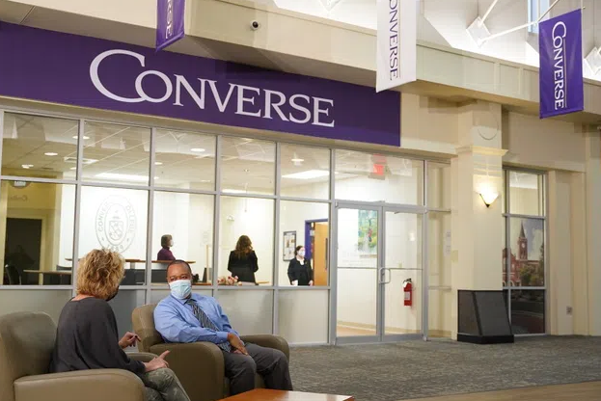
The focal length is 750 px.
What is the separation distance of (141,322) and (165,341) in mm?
213

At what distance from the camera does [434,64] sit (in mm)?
10681

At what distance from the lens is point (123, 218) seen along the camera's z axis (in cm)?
921

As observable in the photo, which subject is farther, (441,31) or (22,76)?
(441,31)

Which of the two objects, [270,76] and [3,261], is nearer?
[3,261]

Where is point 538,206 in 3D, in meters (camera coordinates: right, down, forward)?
(4.26, 0.11, 13.40)

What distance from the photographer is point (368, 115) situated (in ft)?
36.2

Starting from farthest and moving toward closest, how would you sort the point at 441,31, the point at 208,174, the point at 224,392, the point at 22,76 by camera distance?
1. the point at 441,31
2. the point at 208,174
3. the point at 22,76
4. the point at 224,392

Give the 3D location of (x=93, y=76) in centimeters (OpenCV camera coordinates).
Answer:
(-243, -145, 870)

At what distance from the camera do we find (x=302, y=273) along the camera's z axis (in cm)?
1062

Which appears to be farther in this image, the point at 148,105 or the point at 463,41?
the point at 463,41

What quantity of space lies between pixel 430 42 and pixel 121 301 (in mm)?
5536

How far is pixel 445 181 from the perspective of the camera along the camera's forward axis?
12.3 metres

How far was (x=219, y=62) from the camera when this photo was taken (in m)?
9.72

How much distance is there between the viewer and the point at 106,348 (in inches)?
138

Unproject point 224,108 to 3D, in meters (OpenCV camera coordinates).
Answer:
(-0.99, -1.20, 9.67)

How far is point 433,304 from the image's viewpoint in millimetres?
12063

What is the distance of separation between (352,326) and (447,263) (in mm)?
2160

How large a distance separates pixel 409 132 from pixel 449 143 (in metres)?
0.82

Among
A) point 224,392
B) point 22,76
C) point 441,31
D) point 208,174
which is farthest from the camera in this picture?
point 441,31

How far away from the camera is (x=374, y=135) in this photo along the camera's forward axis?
11.0m

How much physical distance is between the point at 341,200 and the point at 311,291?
4.67ft

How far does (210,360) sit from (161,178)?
5177 millimetres
